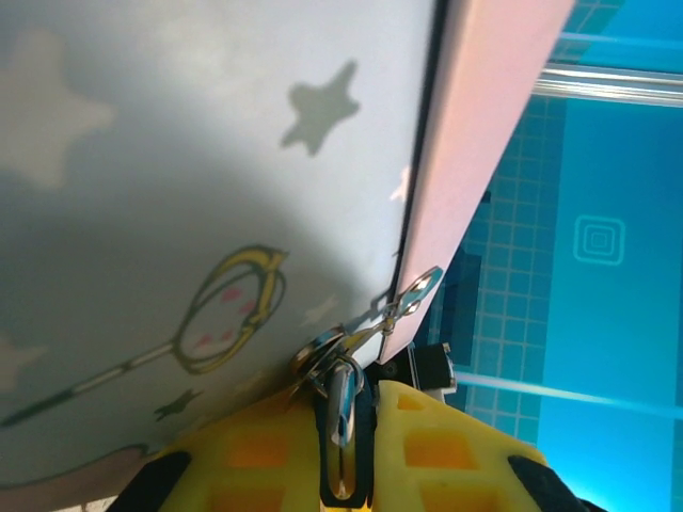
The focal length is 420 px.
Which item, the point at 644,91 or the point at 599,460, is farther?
the point at 644,91

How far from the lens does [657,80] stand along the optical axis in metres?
0.644

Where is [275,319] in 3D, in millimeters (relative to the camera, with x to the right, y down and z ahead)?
(-10, 9, 61)

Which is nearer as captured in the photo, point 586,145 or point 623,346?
point 623,346

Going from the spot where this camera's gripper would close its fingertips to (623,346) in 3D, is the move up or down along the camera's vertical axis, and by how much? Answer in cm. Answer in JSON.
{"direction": "down", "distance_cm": 10.4}

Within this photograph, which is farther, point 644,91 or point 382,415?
point 644,91

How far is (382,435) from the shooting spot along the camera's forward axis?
0.068 m

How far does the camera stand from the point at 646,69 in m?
0.648

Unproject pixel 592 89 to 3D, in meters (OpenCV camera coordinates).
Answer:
(0.410, -0.272, 0.671)

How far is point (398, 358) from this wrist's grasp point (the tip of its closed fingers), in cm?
12.5

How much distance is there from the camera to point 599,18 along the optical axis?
0.568m

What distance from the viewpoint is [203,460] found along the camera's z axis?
0.061 meters

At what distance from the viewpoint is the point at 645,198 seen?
25.81 inches

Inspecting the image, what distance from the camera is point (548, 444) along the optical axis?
614 millimetres

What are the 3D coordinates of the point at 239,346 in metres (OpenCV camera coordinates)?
(-0.015, 0.013, 0.060)

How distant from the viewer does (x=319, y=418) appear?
0.073 meters

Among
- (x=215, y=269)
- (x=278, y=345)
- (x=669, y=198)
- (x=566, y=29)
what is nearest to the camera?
(x=215, y=269)

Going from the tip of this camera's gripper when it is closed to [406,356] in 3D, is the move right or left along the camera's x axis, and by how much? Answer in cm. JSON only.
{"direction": "right", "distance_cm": 3.2}

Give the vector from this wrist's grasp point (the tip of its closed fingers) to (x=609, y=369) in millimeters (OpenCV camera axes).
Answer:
(405, 139, 529)

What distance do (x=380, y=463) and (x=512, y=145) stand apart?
2.357 ft

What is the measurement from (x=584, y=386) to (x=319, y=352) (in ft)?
2.229

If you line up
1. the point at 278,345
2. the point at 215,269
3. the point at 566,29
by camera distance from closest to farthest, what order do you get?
the point at 215,269 < the point at 278,345 < the point at 566,29

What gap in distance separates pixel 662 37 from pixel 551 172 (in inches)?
8.87

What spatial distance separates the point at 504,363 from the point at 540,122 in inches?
15.78

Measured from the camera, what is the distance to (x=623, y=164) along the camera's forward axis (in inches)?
26.24

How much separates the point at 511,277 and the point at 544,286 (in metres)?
0.052

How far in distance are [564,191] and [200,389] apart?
729mm
